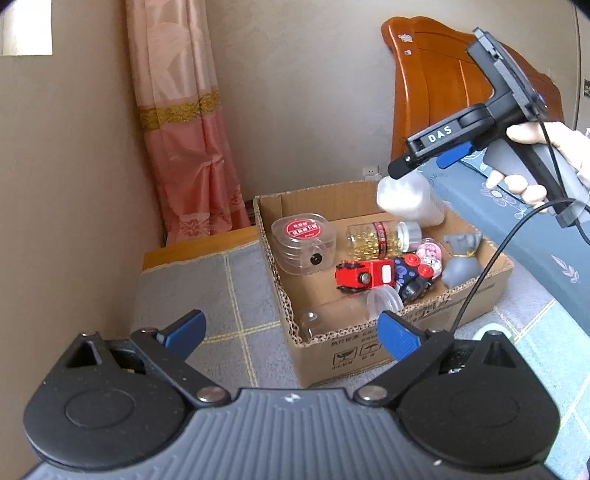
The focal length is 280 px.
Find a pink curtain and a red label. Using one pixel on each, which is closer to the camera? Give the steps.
Pink curtain: pixel (184, 129), depth ~ 59.6 cm
Red label: pixel (304, 228), depth ~ 33.7 cm
Compare the depths: 33.7 < 59.6
Closer: red label
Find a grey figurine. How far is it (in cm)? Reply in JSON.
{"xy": [461, 259], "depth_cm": 27.0}
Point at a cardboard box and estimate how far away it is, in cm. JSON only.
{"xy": [329, 358], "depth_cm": 20.1}
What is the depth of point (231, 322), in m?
0.293
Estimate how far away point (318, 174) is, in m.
1.148
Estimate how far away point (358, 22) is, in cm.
79.2
